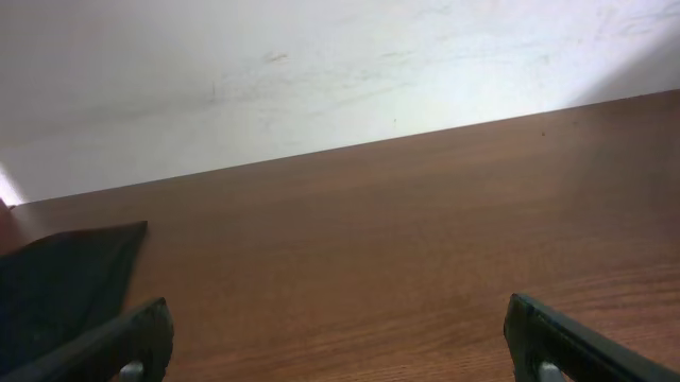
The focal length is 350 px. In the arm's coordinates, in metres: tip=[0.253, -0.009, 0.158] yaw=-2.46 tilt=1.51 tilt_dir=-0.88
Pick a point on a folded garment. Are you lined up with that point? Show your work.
Folded garment: at (53, 287)
Where the gripper would land if lowered straight down: below the image
Gap right in the image ≈ -0.335 m
Gap up in the image ≈ 0.201 m
Image right, in the arm's axes = (cos(yaw), sin(yaw)) = (cos(-2.46), sin(-2.46)) = (-0.777, -0.630)
Image up, in the arm's axes = (-sin(yaw), cos(yaw)) = (0.630, -0.777)
Move = gap right × image right + gap up × image up = -0.335 × (-0.777, -0.630) + 0.201 × (0.630, -0.777) = (0.387, 0.055) m
New position = tip + move = (0.253, -0.009) + (0.387, 0.055) = (0.640, 0.046) m
Length of the move = √(0.387² + 0.055²) = 0.391 m
Lined up (within 0.02 m)? 0.391 ≥ 0.02, so no
